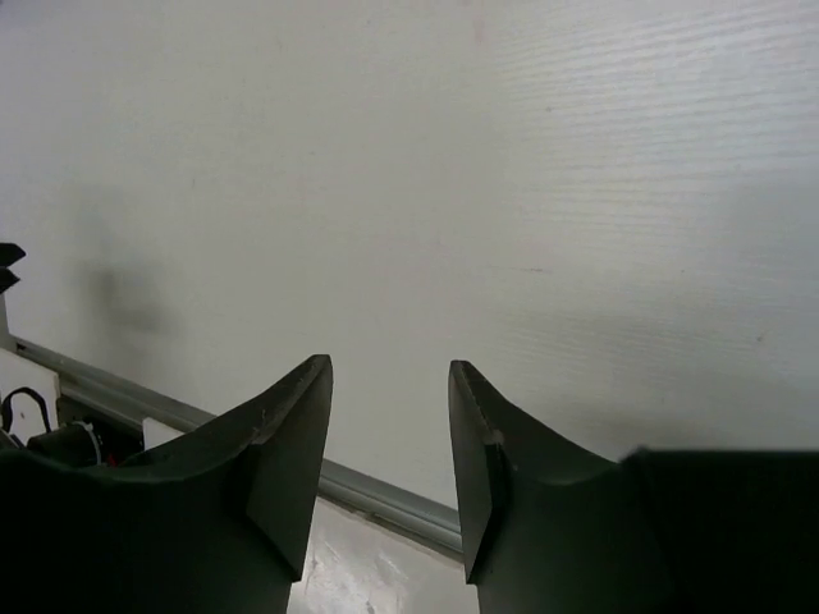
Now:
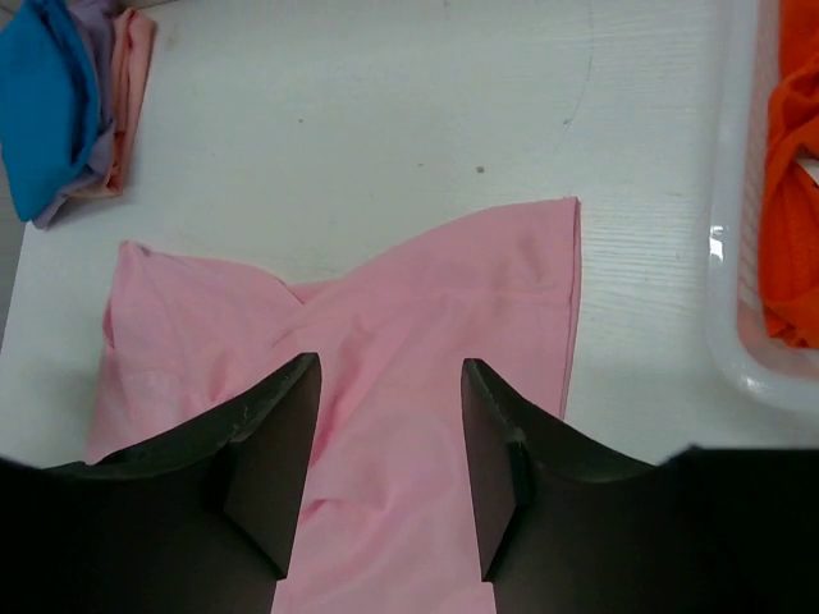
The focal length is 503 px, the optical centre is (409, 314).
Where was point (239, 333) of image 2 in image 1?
[205, 36]
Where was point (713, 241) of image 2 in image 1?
out of view
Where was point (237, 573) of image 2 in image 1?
on the gripper
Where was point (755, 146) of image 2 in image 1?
out of view
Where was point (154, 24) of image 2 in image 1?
out of view
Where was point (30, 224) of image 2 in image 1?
out of view
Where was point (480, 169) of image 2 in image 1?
out of view
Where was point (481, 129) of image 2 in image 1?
out of view
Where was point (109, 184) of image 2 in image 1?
out of view
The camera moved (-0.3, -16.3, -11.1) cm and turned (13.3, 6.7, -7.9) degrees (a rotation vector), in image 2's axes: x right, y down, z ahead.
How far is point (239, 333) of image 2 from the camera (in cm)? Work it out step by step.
In image 1: (205, 36)
Lens distortion: small
Without the rotation = (205, 36) rotated by (-13.3, -6.7, 7.9) degrees = (189, 137)
Parallax in y = 137 − 333 = -196 px
Pixels from centre = 137 − 314 = -177 px
Depth = (focal length × move down − pixels from centre × move ahead) / parallax = (503 × (-16.3) − (-177) × (-11.1)) / (-196) = (-8198.9 − 1964.7) / (-196) = -10163.6 / (-196) = 51.9 cm
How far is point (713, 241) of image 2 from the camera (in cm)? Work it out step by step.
In image 1: out of view, so can't triangulate
Estimated depth ≈ 25.0 cm
